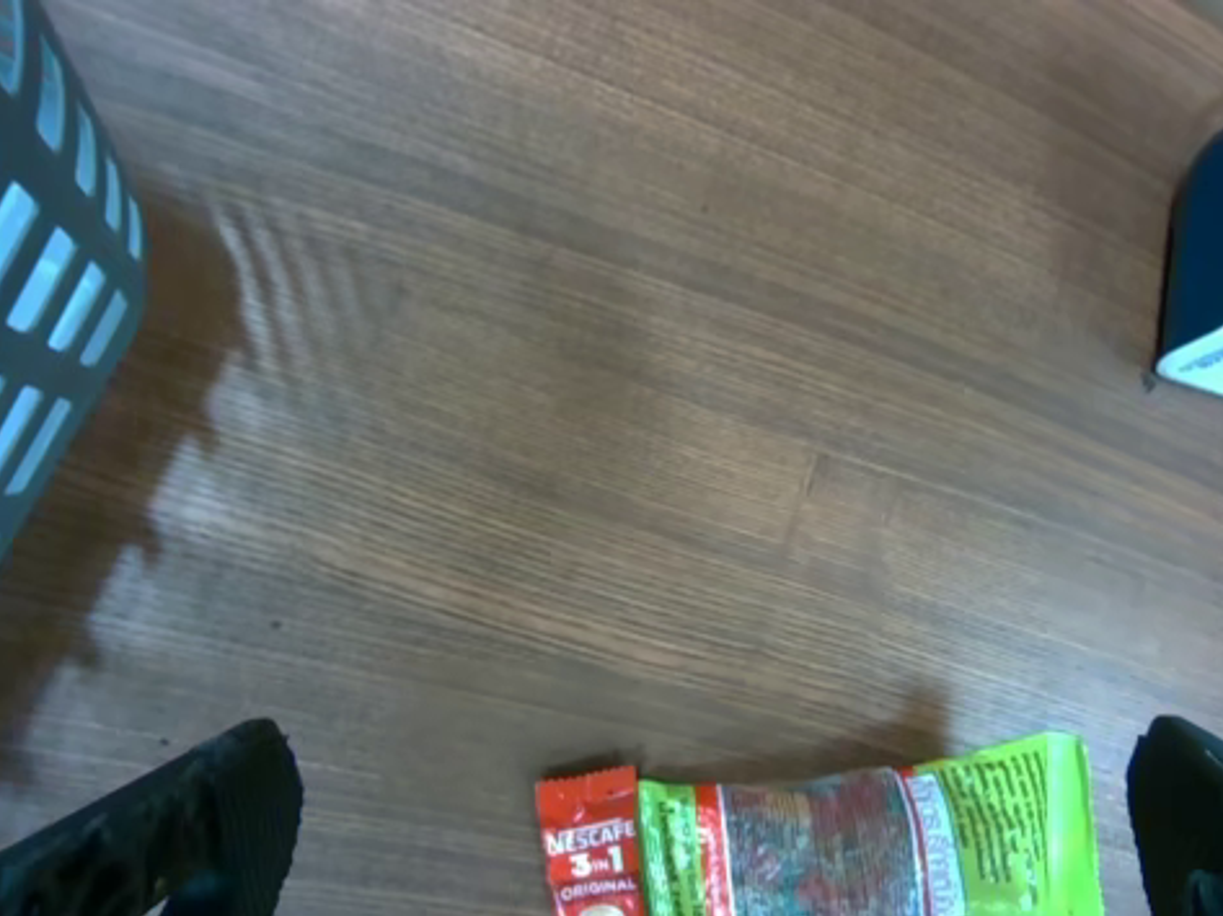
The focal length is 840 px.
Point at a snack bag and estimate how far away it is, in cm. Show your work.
Location: (942, 844)
Endpoints: (639, 833), (1092, 833)
Size in pixels = 1092 − 639 = 453 px
Real size ≈ 16.3 cm
Distance from the camera = focal length × real size / size in pixels = 840 × 16.3 / 453 = 30.2 cm
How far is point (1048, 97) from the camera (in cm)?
38.6
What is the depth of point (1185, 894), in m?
0.09
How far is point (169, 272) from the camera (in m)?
0.27
